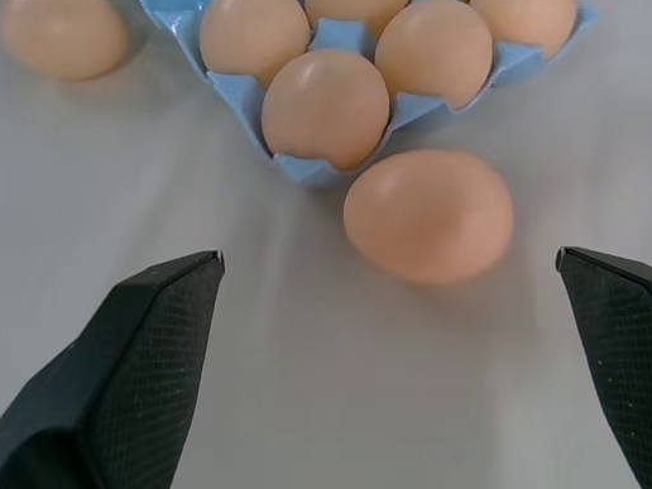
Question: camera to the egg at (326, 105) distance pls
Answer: 6.3 in from the camera.

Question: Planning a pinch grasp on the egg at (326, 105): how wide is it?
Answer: 1.6 in

